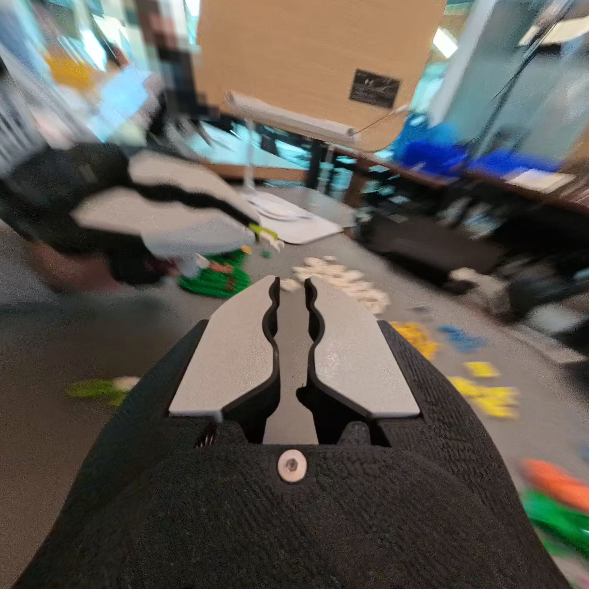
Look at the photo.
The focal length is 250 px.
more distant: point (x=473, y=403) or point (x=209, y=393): Point (x=473, y=403)
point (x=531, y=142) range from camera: 263.1cm
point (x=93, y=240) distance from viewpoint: 12.3cm
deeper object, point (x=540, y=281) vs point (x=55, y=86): Point (x=55, y=86)
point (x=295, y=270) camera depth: 34.0cm
